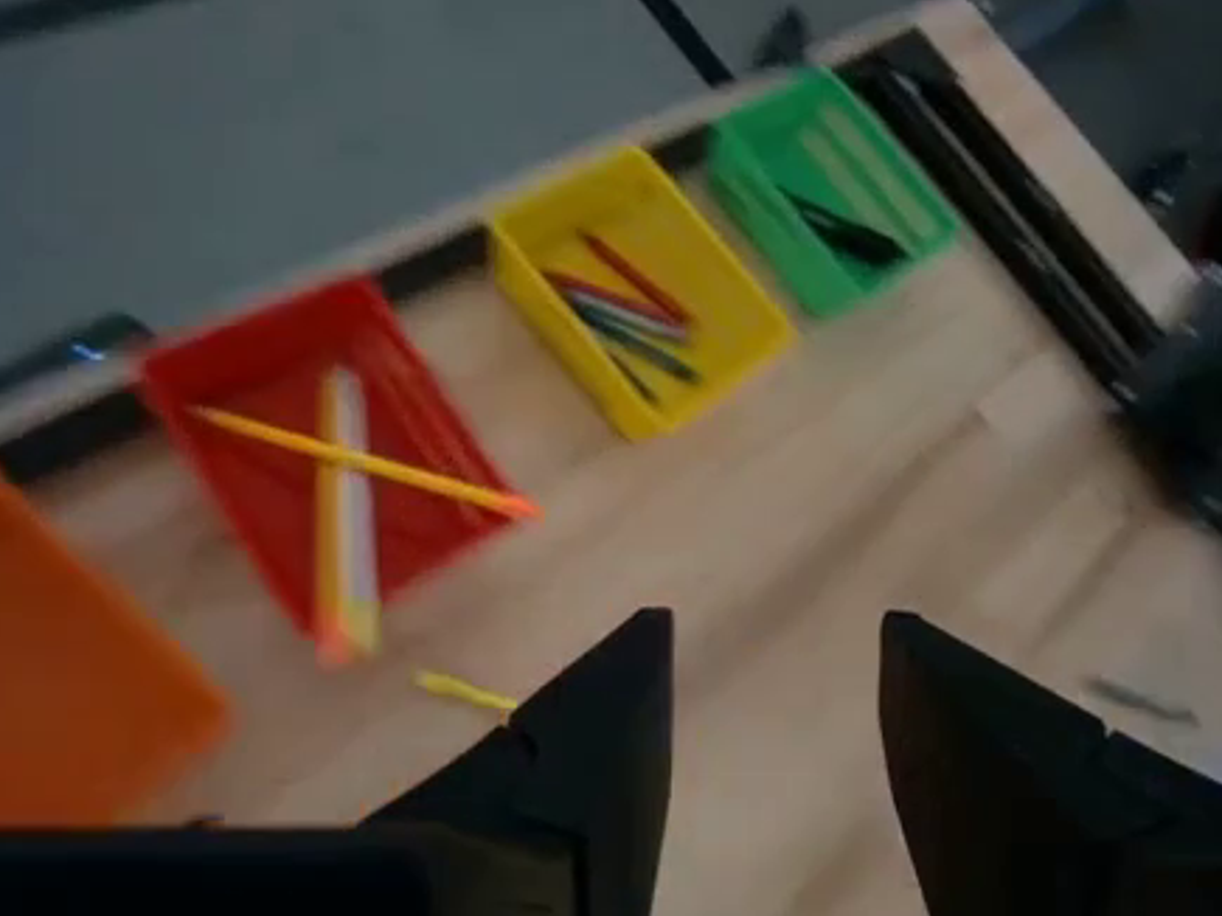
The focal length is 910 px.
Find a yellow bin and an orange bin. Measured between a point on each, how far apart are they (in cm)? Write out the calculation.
Yellow bin: at (619, 200), depth ≈ 55.3 cm
Orange bin: at (7, 706), depth ≈ 37.6 cm
Difference in the image plane ≈ 36.0 cm
Depth difference = 55.3 - 37.6 = 17.7 cm
Distance = sqrt(difference in the image plane^2 + depth difference^2) = sqrt(36.0^2 + 17.7^2) = 40.1 cm
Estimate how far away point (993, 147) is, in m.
0.722
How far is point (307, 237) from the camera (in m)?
1.380
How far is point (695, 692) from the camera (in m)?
0.494
